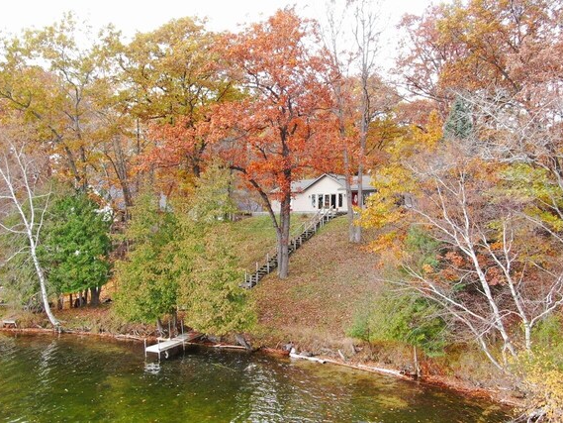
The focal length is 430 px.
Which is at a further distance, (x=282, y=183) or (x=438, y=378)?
(x=282, y=183)

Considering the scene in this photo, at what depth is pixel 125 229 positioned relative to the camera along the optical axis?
85.9 feet

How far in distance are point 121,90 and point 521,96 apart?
23838 mm

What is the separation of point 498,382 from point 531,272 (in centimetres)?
506

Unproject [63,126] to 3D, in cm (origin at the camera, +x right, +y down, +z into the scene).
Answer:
(-1549, -605, 3009)

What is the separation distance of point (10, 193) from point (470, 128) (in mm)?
29984

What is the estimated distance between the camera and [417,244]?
63.2 ft

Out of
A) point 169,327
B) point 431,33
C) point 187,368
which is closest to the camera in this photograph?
point 187,368

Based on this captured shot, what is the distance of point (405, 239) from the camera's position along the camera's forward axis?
20.6 metres

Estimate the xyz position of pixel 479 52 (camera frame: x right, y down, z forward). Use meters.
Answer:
(10.94, -8.76, 23.86)

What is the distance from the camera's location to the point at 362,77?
31.6 meters

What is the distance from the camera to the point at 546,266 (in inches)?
696

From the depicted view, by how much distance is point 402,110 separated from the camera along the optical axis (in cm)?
3677

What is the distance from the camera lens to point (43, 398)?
1688 cm

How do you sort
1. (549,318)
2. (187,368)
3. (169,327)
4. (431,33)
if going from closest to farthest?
(549,318) → (187,368) → (169,327) → (431,33)

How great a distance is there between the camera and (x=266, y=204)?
93.8ft

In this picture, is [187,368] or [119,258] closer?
[187,368]

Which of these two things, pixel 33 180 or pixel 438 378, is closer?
pixel 438 378

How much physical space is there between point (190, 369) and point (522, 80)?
21665mm

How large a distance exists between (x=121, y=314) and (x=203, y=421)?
1092 centimetres

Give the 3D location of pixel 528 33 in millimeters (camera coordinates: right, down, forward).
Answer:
(12901, -9295, 22558)

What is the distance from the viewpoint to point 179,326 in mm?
25446

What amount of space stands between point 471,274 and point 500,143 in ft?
19.0
